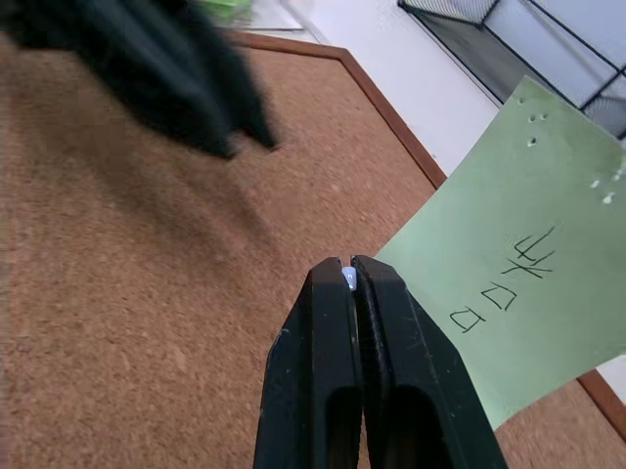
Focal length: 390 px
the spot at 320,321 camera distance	68mm
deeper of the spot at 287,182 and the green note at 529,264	The spot at 287,182
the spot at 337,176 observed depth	226mm
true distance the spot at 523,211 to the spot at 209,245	119mm
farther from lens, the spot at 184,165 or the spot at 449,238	The spot at 184,165
